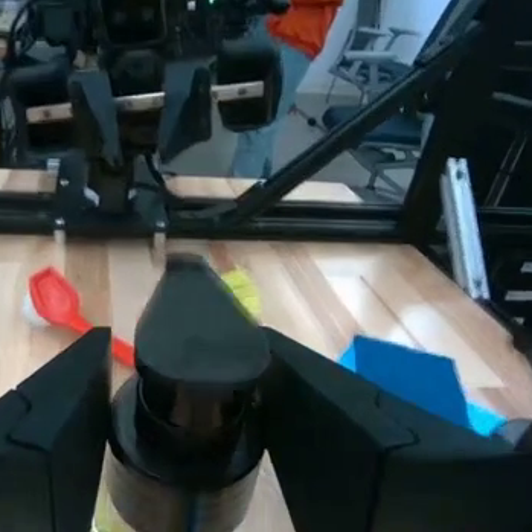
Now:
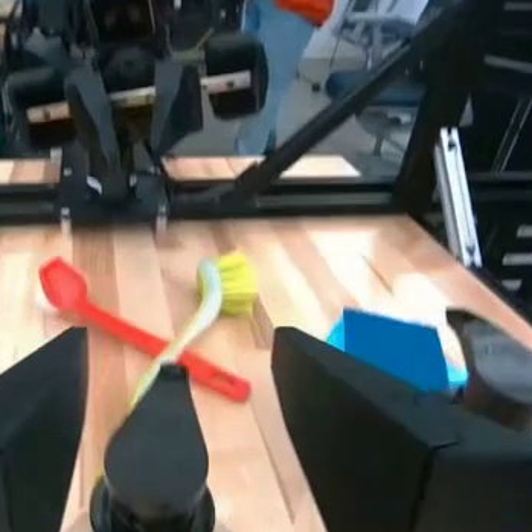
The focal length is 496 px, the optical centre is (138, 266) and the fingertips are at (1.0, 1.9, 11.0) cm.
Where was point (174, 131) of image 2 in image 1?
[181, 139]
